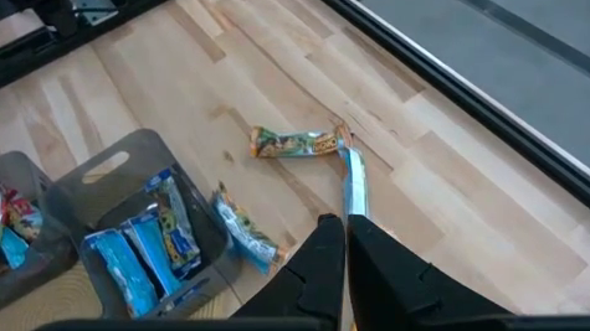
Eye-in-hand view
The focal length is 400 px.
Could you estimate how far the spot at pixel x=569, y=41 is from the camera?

164.3 cm, roughly.

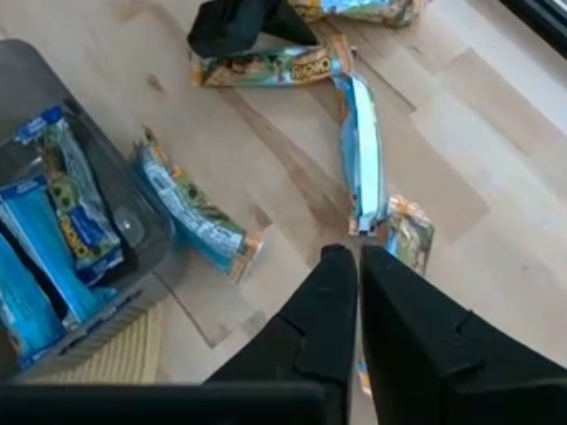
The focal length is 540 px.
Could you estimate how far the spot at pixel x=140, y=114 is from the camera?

43.2 cm, roughly.

